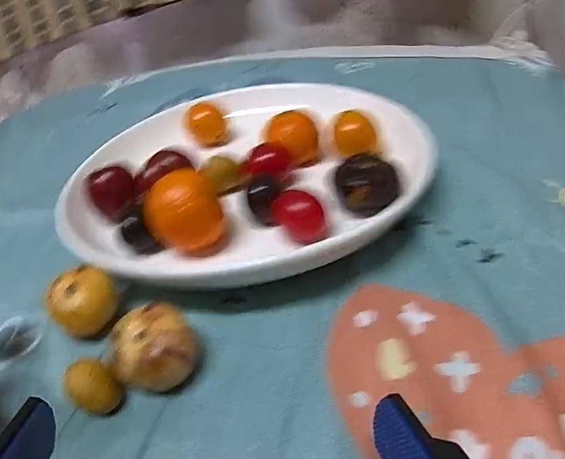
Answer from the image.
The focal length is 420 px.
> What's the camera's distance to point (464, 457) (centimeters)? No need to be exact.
Roughly 8 centimeters from the viewpoint.
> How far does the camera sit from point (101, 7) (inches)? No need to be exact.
33 inches or so.
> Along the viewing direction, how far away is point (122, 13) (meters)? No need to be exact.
0.85 meters.
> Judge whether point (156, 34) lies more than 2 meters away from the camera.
no
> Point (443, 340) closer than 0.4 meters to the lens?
yes
